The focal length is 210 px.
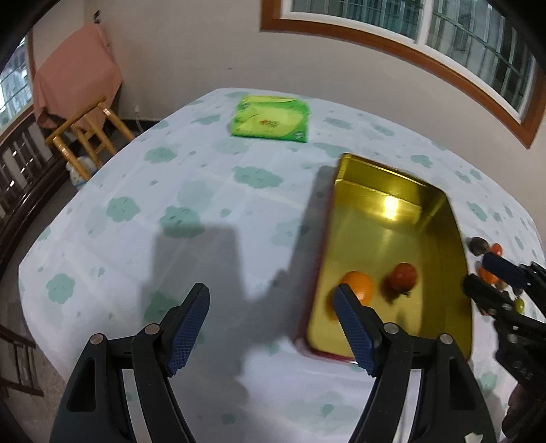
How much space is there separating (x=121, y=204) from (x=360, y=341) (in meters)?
0.320

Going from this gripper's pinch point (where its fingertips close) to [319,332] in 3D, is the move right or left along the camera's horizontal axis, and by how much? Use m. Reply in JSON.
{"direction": "right", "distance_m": 0.043}

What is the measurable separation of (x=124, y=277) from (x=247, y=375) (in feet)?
0.535

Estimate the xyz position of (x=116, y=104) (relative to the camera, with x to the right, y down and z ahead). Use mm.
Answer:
(-1619, -1336, 1440)

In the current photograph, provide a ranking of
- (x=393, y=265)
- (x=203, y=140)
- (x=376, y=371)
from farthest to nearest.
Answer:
(x=203, y=140) > (x=393, y=265) > (x=376, y=371)

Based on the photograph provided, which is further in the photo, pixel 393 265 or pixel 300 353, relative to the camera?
pixel 393 265

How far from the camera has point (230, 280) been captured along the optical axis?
19.6 centimetres

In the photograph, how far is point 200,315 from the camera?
94 mm

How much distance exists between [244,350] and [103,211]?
0.275 meters

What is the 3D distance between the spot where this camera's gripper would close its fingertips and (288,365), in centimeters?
8.3

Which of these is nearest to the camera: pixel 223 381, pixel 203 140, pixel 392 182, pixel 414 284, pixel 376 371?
pixel 376 371

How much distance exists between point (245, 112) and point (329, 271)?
0.283 meters

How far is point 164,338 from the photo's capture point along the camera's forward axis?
0.066 m

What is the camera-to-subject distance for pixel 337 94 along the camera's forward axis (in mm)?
826

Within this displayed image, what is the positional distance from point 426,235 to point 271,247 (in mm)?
219

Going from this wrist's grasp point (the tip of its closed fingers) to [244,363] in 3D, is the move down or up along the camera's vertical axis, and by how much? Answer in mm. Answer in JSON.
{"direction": "down", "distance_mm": 77}

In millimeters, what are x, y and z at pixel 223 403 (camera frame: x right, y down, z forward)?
(-40, 143, 128)

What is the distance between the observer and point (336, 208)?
0.255 metres

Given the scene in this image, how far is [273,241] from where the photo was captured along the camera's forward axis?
8.81 inches

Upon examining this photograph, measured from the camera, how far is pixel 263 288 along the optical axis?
0.635ft

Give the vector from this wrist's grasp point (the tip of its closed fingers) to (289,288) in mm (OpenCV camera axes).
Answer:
(17, 19, 64)

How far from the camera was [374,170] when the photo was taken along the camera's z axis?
0.251 meters

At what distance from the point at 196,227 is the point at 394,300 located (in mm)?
234

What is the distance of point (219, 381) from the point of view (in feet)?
0.460

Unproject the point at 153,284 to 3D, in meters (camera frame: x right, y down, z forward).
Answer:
(-0.122, 0.054, 0.187)

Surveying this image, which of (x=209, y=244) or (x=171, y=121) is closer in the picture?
(x=209, y=244)

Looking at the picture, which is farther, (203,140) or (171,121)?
(171,121)
